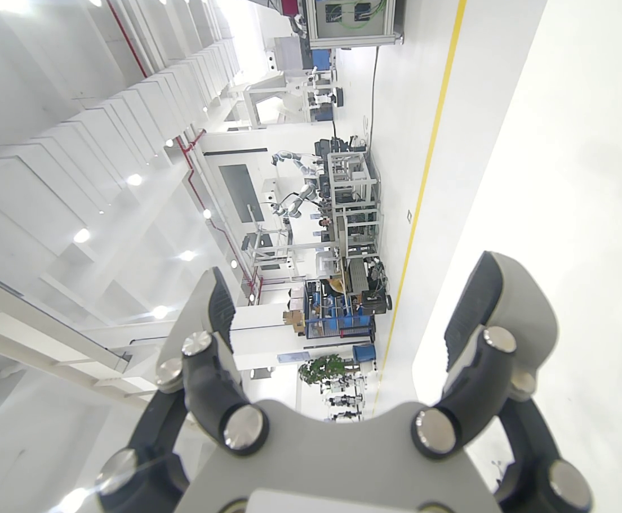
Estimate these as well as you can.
point [180, 300] depth estimate ... 8.29 metres
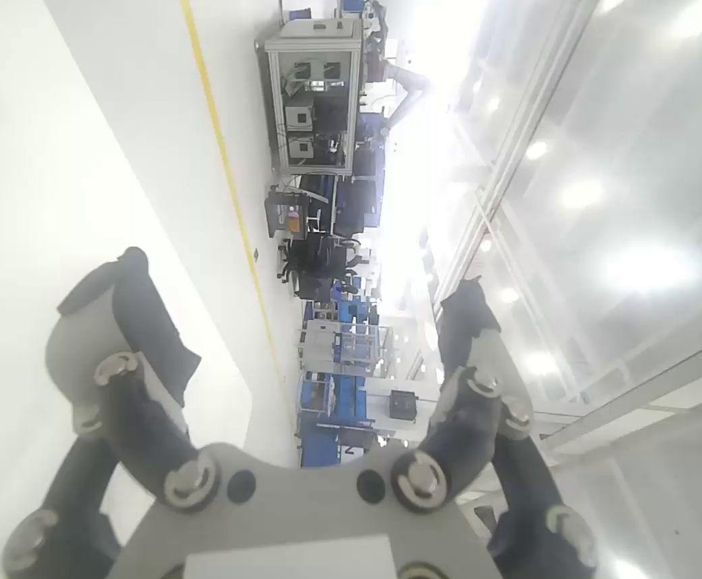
point [73, 70] depth estimate ... 0.23 metres
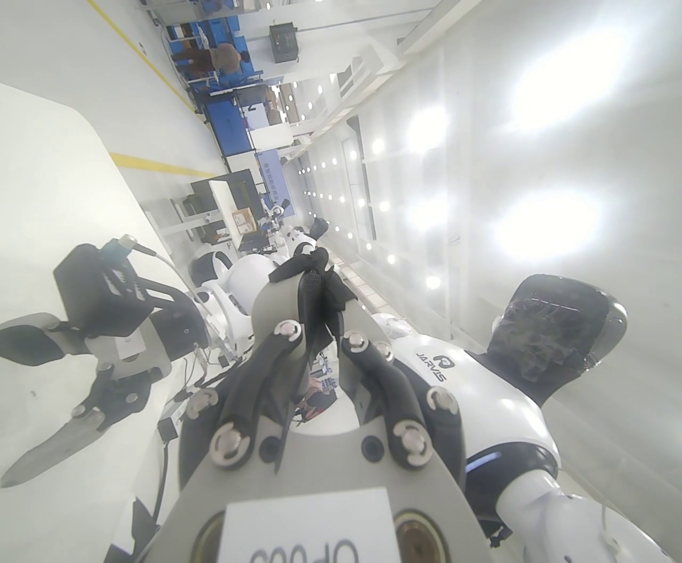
point [78, 539] depth estimate ... 0.28 metres
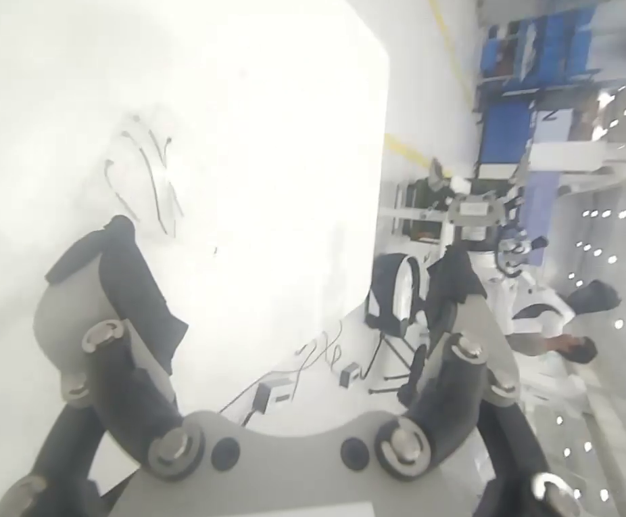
point [17, 103] depth estimate ... 0.18 metres
